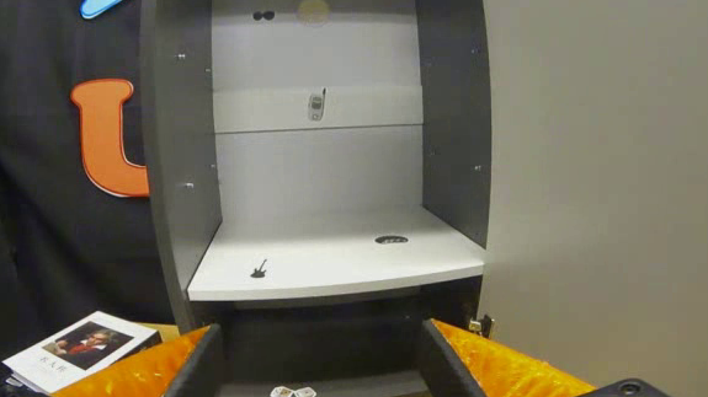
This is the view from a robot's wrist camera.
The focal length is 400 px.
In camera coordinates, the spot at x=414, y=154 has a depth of 0.64 meters.
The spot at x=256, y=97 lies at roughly 0.57 meters from the camera.
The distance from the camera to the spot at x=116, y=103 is 0.69 meters.
